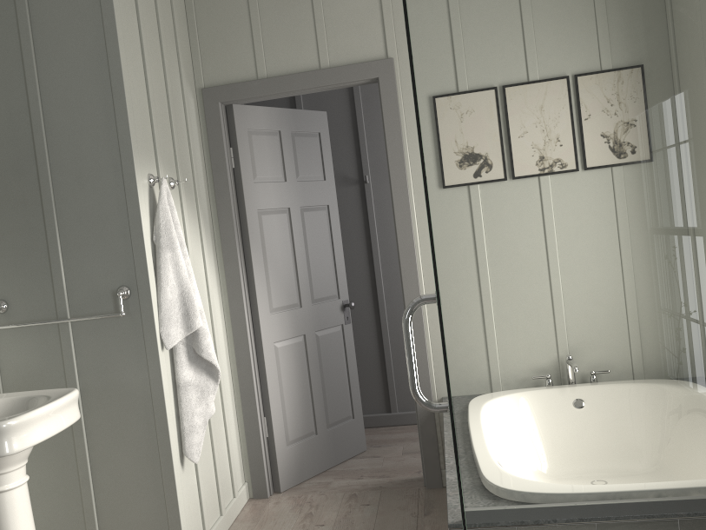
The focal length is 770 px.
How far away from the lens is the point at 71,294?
3.07 meters

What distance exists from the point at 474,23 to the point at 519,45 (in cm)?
7

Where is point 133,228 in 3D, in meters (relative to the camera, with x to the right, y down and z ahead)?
(-0.88, -0.15, 3.02)

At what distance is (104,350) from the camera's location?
306 cm

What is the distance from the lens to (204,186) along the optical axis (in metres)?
3.96

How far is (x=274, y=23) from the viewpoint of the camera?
3.95 meters

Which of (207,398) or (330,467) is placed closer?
(207,398)

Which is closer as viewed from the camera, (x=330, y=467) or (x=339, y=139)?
(x=330, y=467)

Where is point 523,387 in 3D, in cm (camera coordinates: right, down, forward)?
(23, 17, 106)

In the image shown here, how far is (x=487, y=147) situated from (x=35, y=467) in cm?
276

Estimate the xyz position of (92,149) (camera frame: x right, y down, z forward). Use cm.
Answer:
(-105, -47, 302)

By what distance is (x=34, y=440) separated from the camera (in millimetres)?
2413

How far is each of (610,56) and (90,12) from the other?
2514mm

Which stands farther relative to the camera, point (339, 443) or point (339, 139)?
point (339, 139)

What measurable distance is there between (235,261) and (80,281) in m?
1.08

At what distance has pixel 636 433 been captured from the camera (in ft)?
3.42

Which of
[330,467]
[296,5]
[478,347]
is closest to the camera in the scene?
[478,347]

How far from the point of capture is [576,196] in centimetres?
103

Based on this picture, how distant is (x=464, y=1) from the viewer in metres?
1.04

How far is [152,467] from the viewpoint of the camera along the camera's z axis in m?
3.07

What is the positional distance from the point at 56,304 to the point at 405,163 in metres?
1.82

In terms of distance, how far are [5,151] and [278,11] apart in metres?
1.60

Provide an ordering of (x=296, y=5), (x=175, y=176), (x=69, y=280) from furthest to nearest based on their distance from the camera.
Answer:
(x=296, y=5) → (x=175, y=176) → (x=69, y=280)
